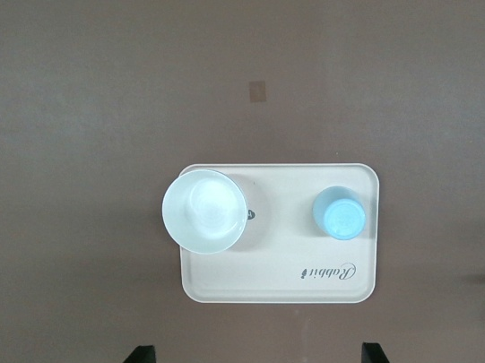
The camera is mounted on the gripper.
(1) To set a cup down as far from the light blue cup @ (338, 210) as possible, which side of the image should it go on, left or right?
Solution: left
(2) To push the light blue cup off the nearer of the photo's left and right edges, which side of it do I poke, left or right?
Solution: left
